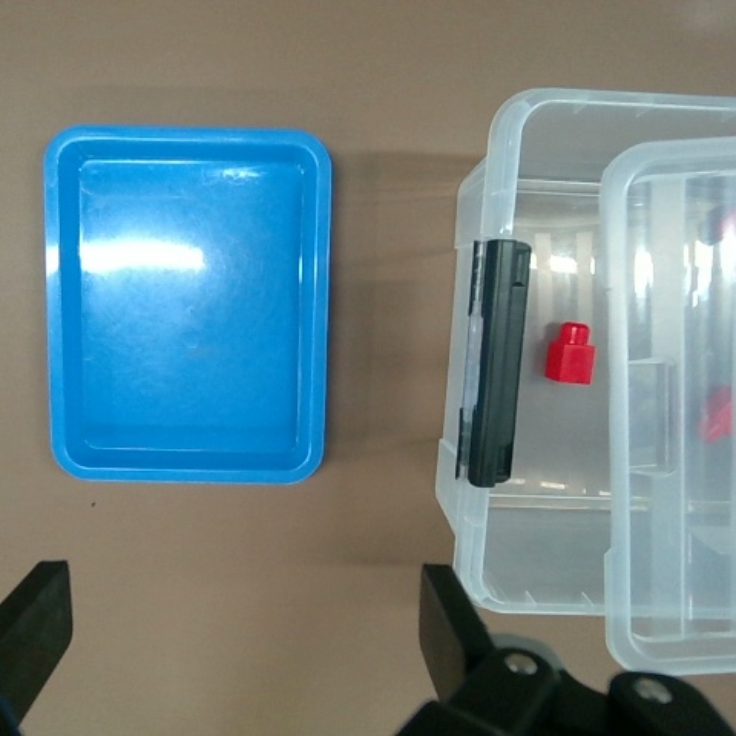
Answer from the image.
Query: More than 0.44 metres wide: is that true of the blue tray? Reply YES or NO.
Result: NO
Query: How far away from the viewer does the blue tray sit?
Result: 0.576 metres
